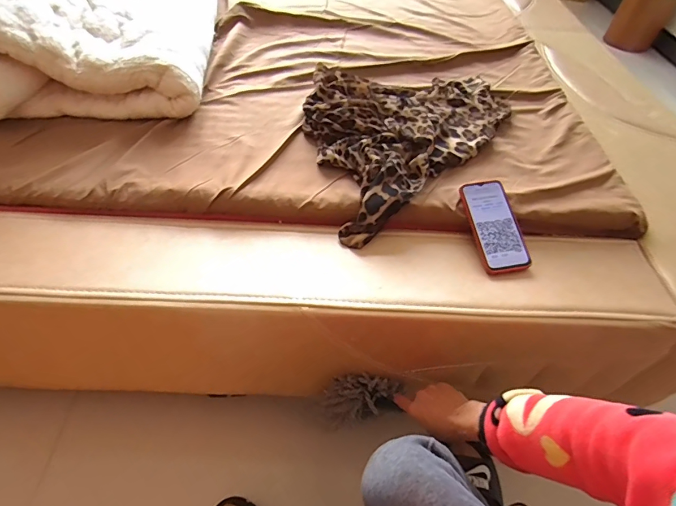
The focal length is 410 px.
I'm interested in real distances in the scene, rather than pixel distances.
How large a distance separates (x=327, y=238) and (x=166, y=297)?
0.265 meters

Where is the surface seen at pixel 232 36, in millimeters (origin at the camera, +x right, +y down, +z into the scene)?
(-298, -611, 1155)

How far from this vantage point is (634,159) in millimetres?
894

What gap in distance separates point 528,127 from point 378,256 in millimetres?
543

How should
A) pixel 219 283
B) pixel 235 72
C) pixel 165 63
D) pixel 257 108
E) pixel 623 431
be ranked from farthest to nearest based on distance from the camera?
1. pixel 235 72
2. pixel 257 108
3. pixel 165 63
4. pixel 219 283
5. pixel 623 431

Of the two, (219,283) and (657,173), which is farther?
(657,173)

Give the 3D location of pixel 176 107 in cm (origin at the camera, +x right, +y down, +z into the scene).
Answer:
(-33.9, -30.6, 85.8)

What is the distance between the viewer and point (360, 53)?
1149 millimetres

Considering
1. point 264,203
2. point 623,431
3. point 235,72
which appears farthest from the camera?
point 235,72

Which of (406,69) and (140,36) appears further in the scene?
(406,69)

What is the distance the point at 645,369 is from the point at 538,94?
0.678 m

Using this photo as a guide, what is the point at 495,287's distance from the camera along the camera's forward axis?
25.36 inches

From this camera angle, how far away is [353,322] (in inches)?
23.94

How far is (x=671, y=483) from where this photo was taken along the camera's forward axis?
30.6 centimetres

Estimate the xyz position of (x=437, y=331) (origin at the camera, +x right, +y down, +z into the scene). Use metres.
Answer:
(0.152, 0.121, 0.626)

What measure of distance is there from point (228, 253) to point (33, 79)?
0.572 metres

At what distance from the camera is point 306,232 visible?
0.693 metres

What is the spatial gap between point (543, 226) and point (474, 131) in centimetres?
27.5

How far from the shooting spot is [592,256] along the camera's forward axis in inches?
27.48

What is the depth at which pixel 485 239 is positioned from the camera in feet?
2.246

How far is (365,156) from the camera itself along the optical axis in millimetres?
774

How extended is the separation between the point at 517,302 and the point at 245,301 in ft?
1.347

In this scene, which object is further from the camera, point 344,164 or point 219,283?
point 344,164
